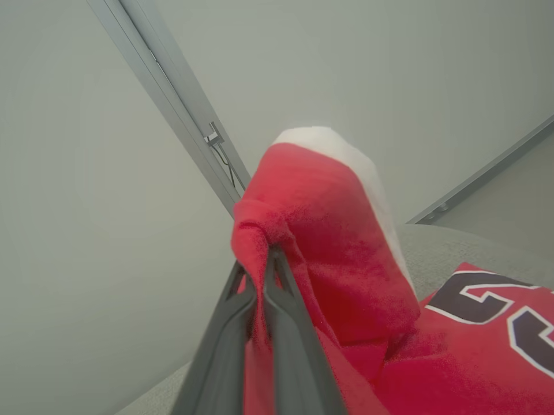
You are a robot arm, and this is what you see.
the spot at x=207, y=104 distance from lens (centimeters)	44.6
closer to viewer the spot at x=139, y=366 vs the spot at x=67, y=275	spot at x=67, y=275
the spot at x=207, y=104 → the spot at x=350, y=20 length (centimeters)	26.3
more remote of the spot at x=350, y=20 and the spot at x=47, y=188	spot at x=350, y=20
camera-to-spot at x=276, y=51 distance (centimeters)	45.5
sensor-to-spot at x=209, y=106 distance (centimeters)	44.8
